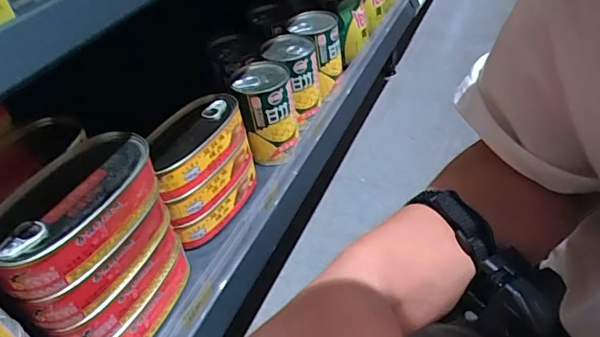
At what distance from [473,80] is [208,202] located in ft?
0.952

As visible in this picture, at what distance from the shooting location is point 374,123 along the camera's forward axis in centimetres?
96.2

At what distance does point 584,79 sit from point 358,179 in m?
0.616

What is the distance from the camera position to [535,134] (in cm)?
29.3

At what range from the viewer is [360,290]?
8.53 inches

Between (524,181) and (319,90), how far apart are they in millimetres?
370

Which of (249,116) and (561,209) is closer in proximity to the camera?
(561,209)

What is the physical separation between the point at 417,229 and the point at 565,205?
0.117 metres

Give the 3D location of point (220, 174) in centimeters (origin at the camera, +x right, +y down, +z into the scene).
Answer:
(-8.5, 0.7, 50.2)

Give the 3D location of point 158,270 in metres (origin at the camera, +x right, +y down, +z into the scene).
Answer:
(-0.130, 0.093, 0.426)

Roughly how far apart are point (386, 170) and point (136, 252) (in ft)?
1.873

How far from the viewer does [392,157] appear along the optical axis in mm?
895

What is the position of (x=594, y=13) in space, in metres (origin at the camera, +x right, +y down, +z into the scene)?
(0.133, -0.070, 0.209)

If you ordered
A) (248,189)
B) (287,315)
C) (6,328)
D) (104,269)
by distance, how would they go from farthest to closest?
1. (248,189)
2. (104,269)
3. (6,328)
4. (287,315)

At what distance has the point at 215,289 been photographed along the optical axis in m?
0.472

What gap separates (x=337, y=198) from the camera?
31.56 inches

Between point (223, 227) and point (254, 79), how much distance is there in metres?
0.185

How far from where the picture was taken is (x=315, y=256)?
2.339ft

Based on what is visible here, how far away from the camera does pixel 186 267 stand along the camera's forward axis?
474 millimetres

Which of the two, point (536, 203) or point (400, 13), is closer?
point (536, 203)

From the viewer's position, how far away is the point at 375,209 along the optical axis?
80.1 cm

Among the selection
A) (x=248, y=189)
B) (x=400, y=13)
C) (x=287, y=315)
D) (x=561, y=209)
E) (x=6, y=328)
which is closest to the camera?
(x=287, y=315)

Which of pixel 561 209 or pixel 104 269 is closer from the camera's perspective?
pixel 561 209
